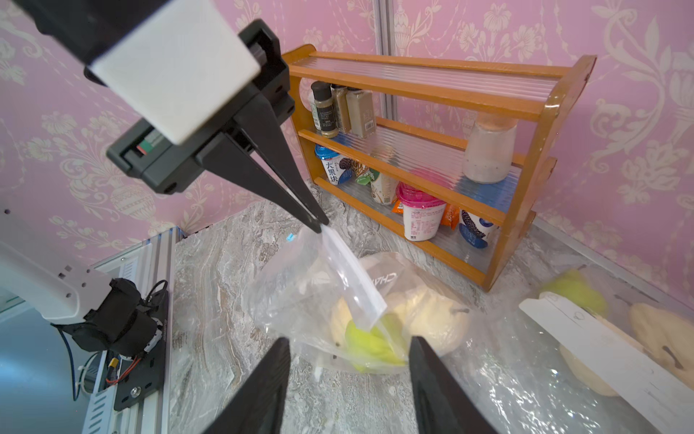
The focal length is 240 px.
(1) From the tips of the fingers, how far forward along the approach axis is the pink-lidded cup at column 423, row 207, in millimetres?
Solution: 307 millimetres
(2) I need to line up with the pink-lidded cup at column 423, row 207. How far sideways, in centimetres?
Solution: right 12.4 centimetres
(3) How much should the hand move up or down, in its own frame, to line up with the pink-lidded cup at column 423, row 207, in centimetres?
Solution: down 8.6 centimetres
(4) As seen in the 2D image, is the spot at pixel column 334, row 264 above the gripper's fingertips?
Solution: yes
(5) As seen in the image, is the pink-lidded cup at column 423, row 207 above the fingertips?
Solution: yes
